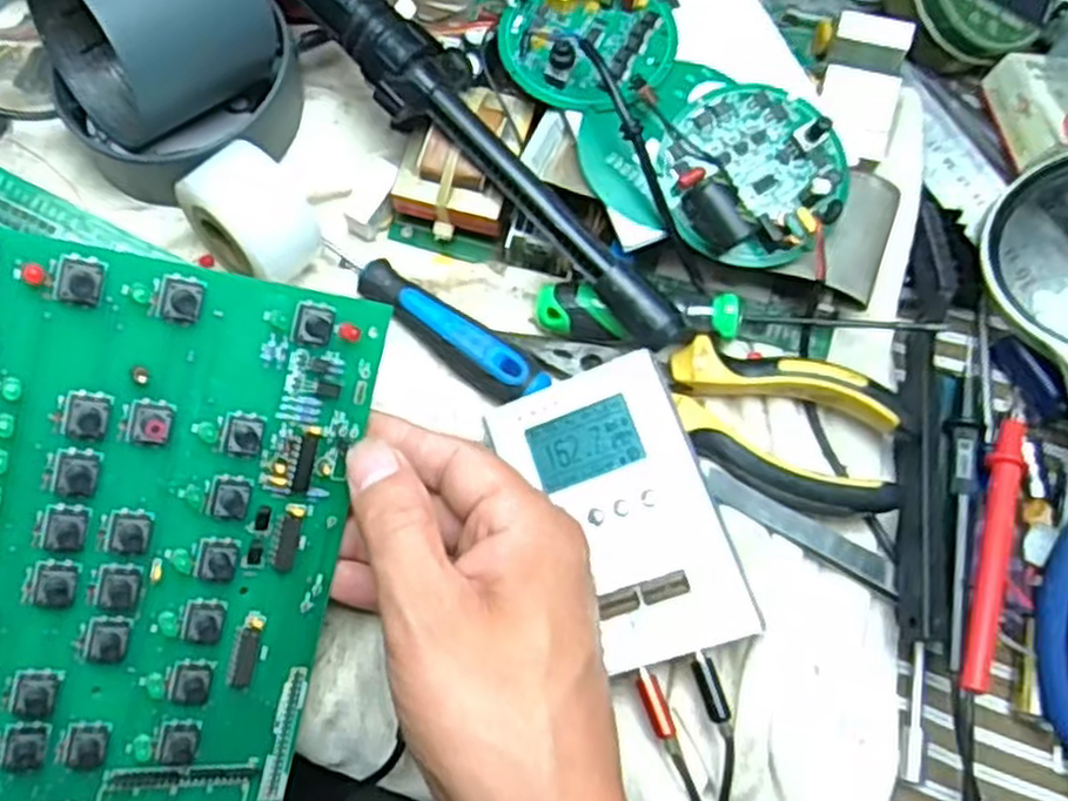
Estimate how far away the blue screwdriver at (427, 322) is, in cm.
37.6
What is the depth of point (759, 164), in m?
0.332
